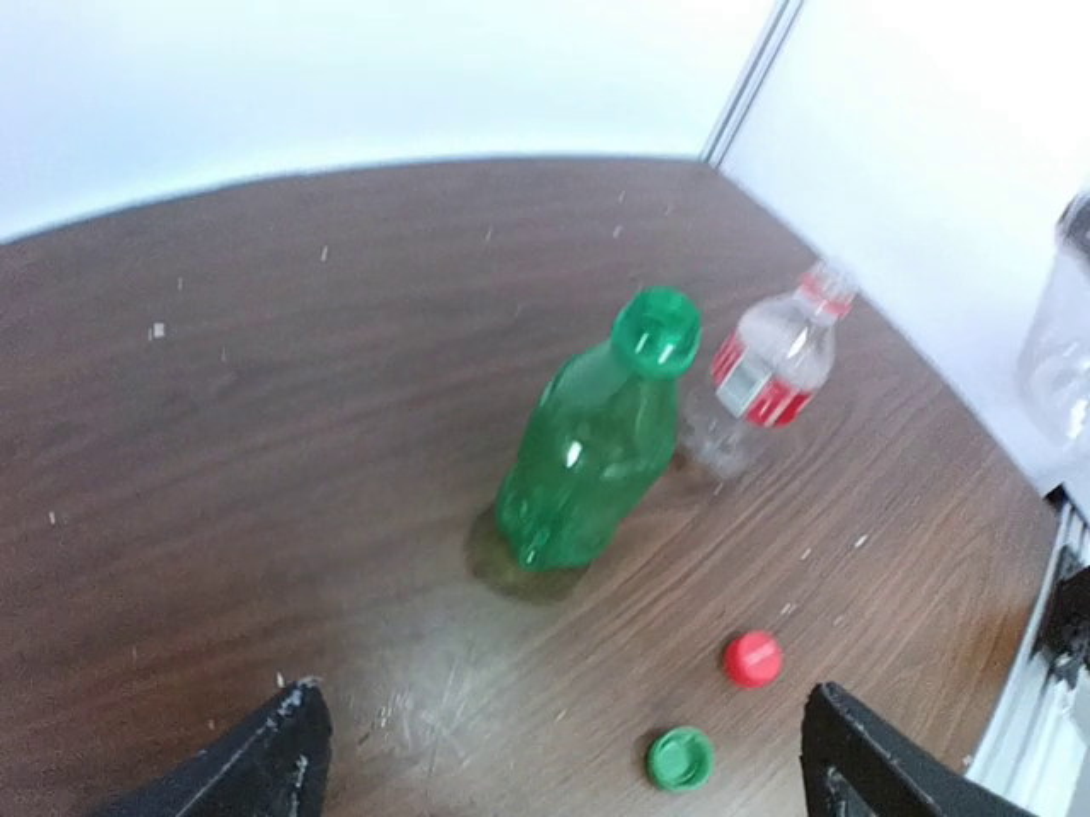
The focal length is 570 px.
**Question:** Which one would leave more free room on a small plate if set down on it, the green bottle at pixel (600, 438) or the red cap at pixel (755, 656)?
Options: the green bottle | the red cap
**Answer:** the red cap

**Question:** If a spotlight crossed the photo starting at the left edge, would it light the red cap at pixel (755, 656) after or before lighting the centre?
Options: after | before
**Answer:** after

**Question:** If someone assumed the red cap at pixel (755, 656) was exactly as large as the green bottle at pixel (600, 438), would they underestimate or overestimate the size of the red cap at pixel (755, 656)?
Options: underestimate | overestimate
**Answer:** overestimate

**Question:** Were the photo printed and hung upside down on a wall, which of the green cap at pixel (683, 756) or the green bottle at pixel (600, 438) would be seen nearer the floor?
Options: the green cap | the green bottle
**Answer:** the green bottle

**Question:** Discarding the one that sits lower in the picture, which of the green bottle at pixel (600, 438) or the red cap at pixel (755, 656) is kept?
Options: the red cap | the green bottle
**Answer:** the green bottle

